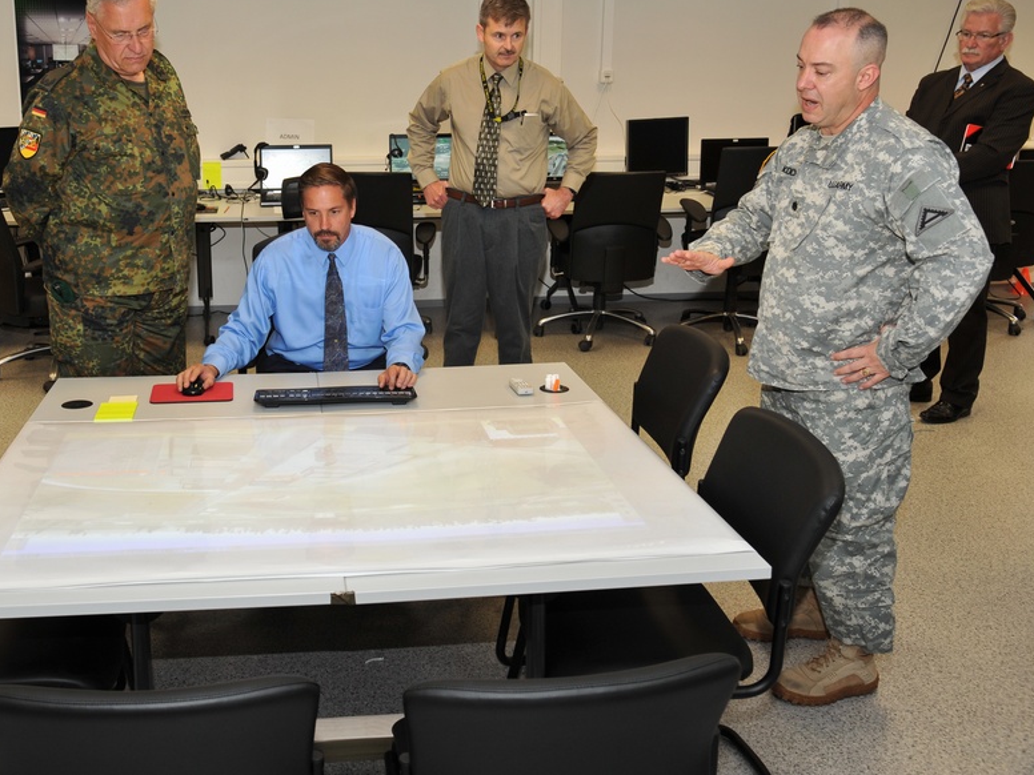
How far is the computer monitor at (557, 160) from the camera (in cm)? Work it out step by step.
Edges: (557, 136), (556, 183)
Real span ≈ 28.3 cm
Span in the image = sqrt((557 - 556)^2 + (183 - 136)^2) = 47 px
Focal length ≈ 1030 px
Depth = focal length * real span / span in the image = 1030 * 28.3 / 47 = 620.2 cm
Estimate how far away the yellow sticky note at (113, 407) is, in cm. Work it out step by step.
Edges: (97, 409), (137, 408)
Real span ≈ 10.0 cm
Span in the image = sqrt((137 - 97)^2 + (409 - 408)^2) = 40 px
Depth = focal length * real span / span in the image = 1030 * 10.0 / 40 = 257.5 cm
